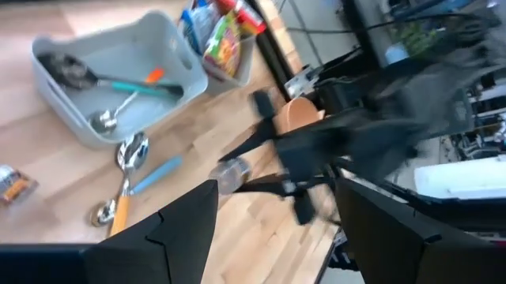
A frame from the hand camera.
Do we move right or left to line up with the jar?
=> To reach the jar, the hand has to go left.
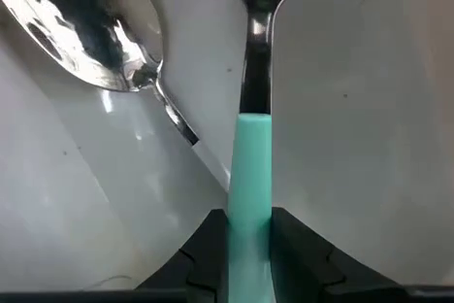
Do we move right or left to line up with the metal spoon near (99, 44)?
=> To reach the metal spoon near (99, 44), the hand has to go left.
